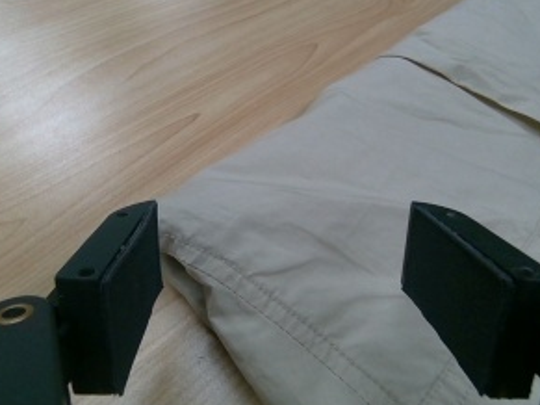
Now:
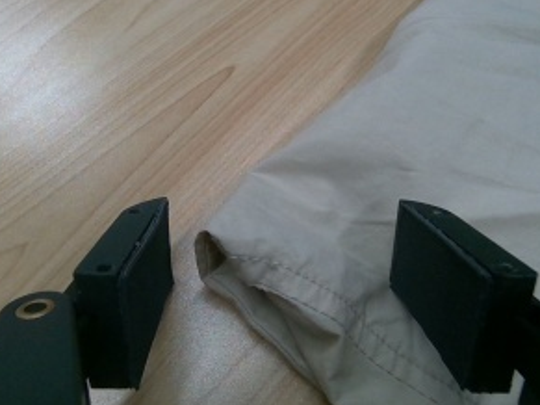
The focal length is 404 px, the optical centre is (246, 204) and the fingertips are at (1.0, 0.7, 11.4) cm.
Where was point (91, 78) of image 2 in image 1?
[93, 112]
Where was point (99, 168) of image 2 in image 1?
[86, 173]
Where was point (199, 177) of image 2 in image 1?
[156, 187]
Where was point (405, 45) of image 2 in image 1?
[321, 103]
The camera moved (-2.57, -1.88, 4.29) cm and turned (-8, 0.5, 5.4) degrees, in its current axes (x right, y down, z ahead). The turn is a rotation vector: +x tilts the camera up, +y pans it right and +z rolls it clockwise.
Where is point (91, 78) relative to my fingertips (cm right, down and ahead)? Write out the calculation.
Same point in image 1: (93, 112)
Lens distortion: small, but the parallax is too slight for a reliable depth
Depth ≈ 14.3 cm
Right of the camera = (x - centre x) * depth / focal length = (91 - 246) * 14.3 / 404 = -5.5 cm
Down from the camera = (y - centre y) * depth / focal length = (78 - 204) * 14.3 / 404 = -4.5 cm
From the fingertips = (right, down, depth) - fingertips = (-5.5, -4.5, 14.3) - (1.0, 0.7, 11.4) = (-6.5, -5.2, 2.9) cm
Would closing now pinch that exact spot? no
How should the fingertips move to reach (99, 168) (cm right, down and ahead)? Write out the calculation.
Same point in image 1: (86, 173)
Lens distortion: small
Corrected for the turn = (86, 173) rotated by (8, -0.5, -5.4) degrees = (74, 131)
Parallax in y = 131 - 168 = -37 px
Pixels from centre = 131 - 204 = -73 px
Depth = (focal length * move down - pixels from centre * move ahead) / parallax = (404 * (-1.88) - (-73) * 4.29) / (-37) = (-759.52 - (-313.17)) / (-37) = -446.35 / (-37) = 12.1 cm
Right of the camera = (x - centre x) * depth / focal length = (99 - 246) * 12.1 / 404 = -4.4 cm
Down from the camera = (y - centre y) * depth / focal length = (168 - 204) * 12.1 / 404 = -1.1 cm
From the fingertips = (right, down, depth) - fingertips = (-4.4, -1.1, 12.1) - (1.0, 0.7, 11.4) = (-5.4, -1.8, 0.7) cm
Would closing now pinch that exact spot? no
